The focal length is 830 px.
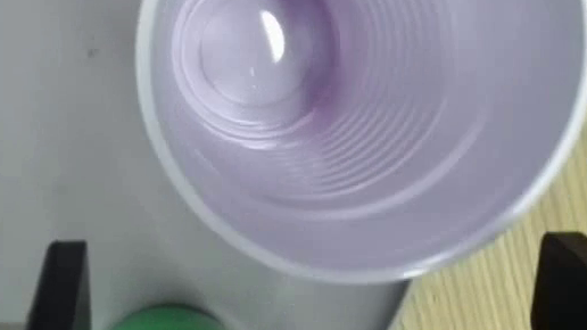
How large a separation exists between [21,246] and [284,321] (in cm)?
9.8

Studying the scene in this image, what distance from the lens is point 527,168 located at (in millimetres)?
186

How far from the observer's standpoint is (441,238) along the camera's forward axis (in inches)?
7.28

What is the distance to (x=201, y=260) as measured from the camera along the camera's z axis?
29.2cm

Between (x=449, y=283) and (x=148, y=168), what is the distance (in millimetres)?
120

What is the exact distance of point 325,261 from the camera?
180 millimetres

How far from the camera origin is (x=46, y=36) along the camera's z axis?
10.41 inches

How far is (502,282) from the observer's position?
1.064 feet

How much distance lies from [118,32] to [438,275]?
5.75 inches

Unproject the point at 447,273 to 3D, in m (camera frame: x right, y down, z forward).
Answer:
(0.055, 0.040, 0.318)

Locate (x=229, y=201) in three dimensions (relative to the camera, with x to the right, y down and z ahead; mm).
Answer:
(-14, 8, 180)

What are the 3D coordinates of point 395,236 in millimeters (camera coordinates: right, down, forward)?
(22, 16, 189)

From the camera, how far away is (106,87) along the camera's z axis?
272mm

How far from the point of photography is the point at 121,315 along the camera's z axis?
29.0 centimetres

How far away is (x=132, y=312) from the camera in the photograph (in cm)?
29.0

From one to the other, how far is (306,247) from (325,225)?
0.01m

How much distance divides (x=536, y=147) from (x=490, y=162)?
0.01 m

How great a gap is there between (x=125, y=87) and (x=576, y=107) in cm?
14.6
